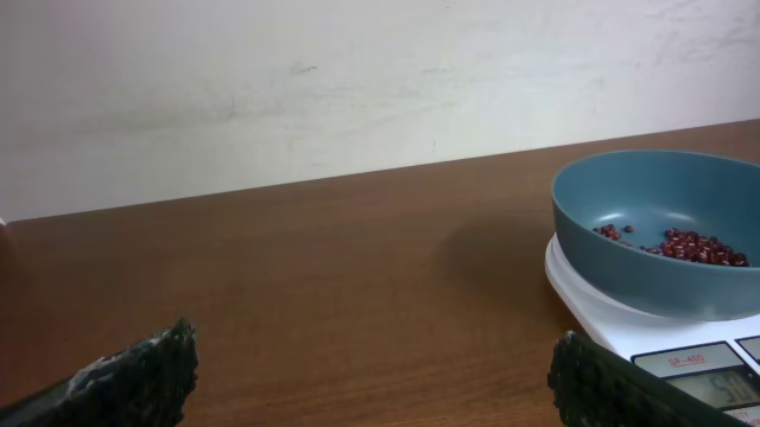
The bowl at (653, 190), left of the hand or right of it? Answer: right
Q: lateral offset of the scale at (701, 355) from the end effector's fingertips. (Unit: centimetres) No need to be exact. Write numbers in words. Answer: right by twenty-one centimetres
Report the distance the scale lies ahead of the fingertips along the gripper's heading. (Unit: centimetres) No need to be exact. Write numbers in words. Answer: eleven centimetres
Going 37 centimetres along the direction the fingers point: short of the bowl still? Answer: no
Up or down, and how much, to bring the fingers in line with the scale in the wrist camera picture in centimetres? No need to be exact. Write numbers in words. Answer: down by twelve centimetres
